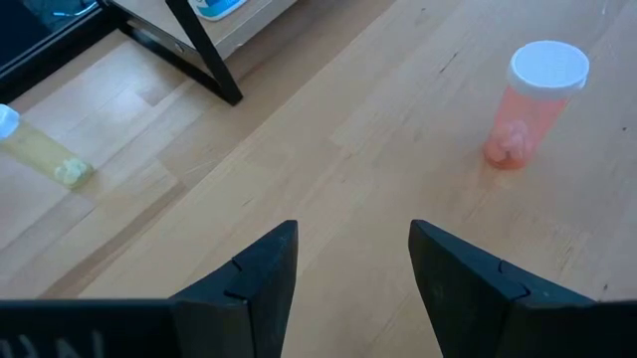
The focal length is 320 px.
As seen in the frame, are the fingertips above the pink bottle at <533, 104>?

No.

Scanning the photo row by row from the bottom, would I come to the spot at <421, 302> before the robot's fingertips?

Yes.

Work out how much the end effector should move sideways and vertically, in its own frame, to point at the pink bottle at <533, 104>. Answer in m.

You'd move 0.080 metres right and 0.040 metres up.

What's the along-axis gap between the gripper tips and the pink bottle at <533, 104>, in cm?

Still 4.3 centimetres.

